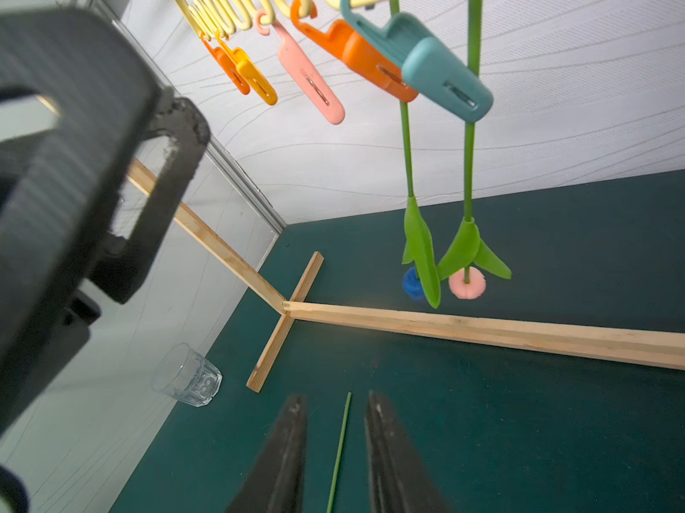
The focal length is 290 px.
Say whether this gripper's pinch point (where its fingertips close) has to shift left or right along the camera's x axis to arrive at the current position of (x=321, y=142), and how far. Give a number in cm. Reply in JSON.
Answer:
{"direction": "left", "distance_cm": 3.9}

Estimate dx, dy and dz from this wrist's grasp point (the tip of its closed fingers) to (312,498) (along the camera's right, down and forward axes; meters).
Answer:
(-0.031, 0.214, 0.243)

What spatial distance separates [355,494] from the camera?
63 mm

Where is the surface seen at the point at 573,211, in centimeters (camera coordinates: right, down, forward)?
(31.9, -5.8, 41.6)

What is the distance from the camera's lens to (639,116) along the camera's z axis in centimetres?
36.9

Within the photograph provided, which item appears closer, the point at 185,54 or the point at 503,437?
the point at 503,437

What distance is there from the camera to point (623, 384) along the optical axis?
27.9cm

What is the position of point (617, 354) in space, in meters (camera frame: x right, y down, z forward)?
(0.253, 0.084, 0.281)

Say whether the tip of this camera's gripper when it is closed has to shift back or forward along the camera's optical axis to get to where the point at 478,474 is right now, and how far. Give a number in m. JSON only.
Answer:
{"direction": "forward", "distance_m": 0.190}

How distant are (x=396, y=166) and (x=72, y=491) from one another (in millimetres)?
799

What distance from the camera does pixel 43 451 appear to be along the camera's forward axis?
18.19 inches

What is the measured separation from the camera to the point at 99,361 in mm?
520

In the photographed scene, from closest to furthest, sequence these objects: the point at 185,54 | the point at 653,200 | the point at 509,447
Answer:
the point at 509,447, the point at 653,200, the point at 185,54

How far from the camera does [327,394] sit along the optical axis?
1.369 ft

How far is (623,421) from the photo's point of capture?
0.264 meters

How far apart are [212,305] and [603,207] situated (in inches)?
29.24

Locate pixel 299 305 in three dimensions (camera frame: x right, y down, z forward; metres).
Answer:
(-0.077, 0.079, 0.509)

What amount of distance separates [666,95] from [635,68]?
0.047 metres

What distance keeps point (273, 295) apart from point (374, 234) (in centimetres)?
23.8

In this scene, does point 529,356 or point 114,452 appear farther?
point 114,452

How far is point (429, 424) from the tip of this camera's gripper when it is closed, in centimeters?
28.6

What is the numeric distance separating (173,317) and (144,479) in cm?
27.1

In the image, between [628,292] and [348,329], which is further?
[348,329]

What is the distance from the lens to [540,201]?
454 mm

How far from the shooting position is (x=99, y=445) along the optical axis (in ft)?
1.702

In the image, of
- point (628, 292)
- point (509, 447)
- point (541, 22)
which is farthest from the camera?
point (541, 22)

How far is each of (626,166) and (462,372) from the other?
1.132 feet
